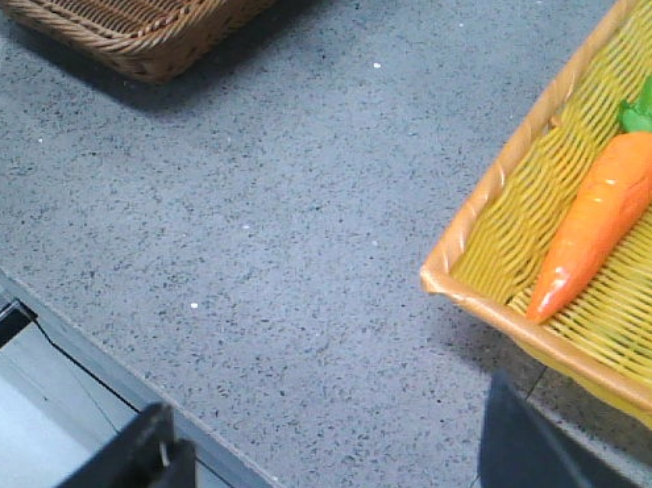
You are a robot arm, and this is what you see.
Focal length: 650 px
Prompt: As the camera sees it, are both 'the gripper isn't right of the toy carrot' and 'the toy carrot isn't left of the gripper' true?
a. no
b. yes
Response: b. yes

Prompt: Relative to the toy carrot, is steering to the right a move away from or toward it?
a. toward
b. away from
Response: a. toward

